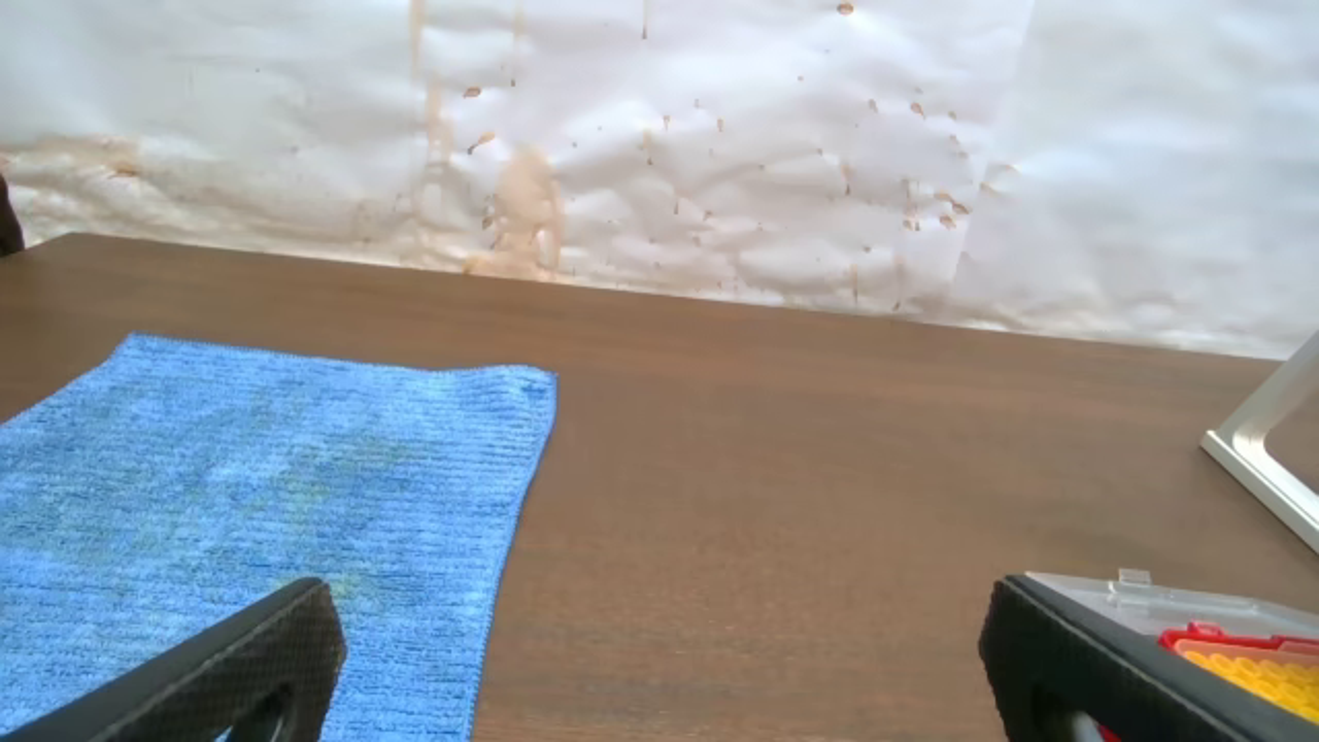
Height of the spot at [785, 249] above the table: 2.0 in
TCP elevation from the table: 6.6 in
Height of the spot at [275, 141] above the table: 3.8 in
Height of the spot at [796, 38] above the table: 8.6 in
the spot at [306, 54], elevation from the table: 6.7 in
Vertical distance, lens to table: 9.7 in
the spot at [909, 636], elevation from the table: 0.0 in
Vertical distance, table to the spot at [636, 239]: 1.8 in
